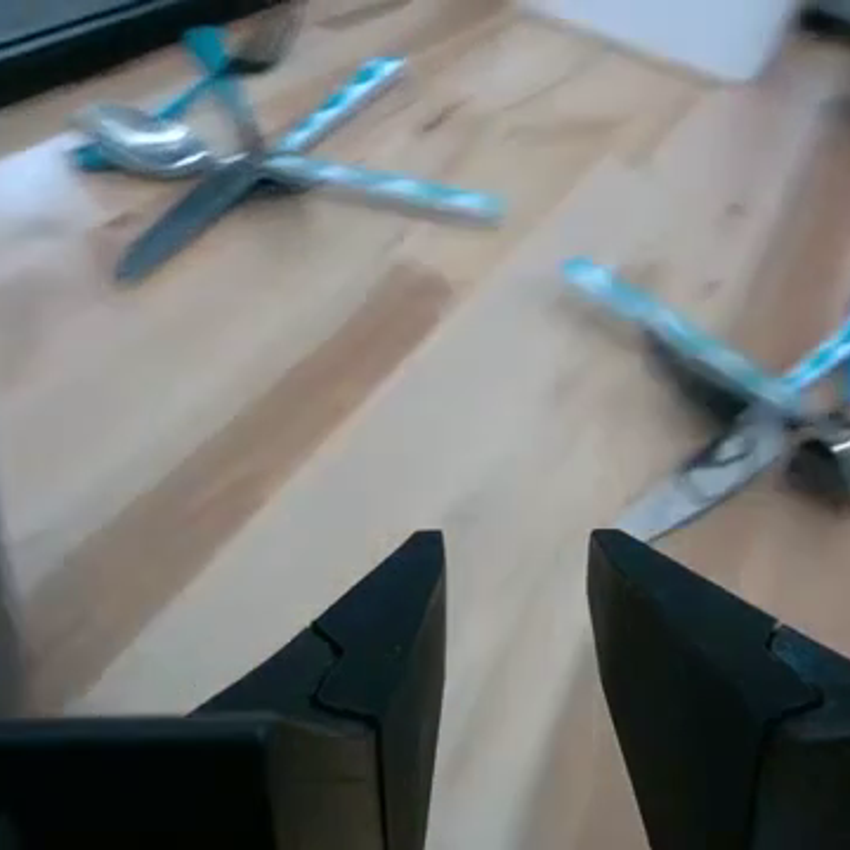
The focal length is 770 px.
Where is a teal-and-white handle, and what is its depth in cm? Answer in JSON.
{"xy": [386, 187], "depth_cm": 33.1}
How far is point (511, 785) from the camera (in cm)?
17.7
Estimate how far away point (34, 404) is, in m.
0.230
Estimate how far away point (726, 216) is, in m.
0.374
